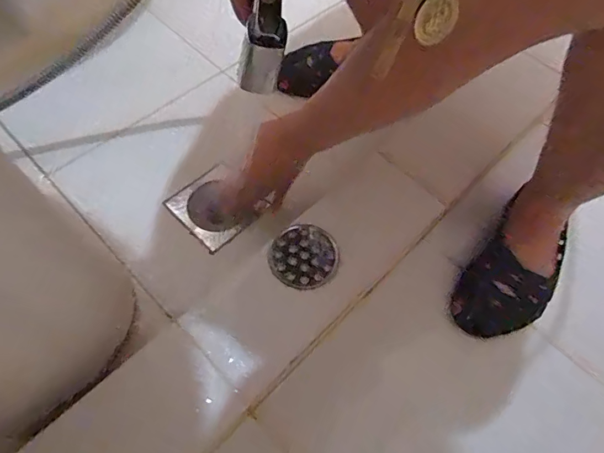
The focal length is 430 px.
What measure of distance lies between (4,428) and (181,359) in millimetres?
285

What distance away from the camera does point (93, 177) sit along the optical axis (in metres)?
0.565

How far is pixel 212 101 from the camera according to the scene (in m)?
0.631

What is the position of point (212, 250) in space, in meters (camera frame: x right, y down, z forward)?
(-0.110, 0.030, 0.527)

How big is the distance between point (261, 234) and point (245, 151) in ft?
0.434

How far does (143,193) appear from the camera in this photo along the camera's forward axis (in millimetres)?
560

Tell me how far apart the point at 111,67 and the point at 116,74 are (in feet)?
0.043

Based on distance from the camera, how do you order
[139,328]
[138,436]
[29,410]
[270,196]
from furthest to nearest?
[138,436], [270,196], [139,328], [29,410]

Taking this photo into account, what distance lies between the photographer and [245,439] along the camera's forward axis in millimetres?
612

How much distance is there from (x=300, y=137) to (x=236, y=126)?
0.325 feet

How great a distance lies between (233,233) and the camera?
0.537 metres

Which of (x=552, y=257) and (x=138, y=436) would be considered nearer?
(x=552, y=257)

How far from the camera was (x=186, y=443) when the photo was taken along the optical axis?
60.8cm

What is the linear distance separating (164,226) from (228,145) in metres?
0.146

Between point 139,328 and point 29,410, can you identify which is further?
point 139,328

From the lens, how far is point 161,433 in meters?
0.615

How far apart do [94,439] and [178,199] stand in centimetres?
36.1

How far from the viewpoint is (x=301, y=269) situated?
1.417 feet

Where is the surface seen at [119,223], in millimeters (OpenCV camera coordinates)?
(-230, -4, 537)

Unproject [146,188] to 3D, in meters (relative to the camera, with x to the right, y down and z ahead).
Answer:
(-0.207, -0.051, 0.565)

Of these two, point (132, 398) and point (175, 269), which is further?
point (132, 398)

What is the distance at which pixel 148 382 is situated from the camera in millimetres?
644

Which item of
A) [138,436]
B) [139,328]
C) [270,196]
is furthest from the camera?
[138,436]
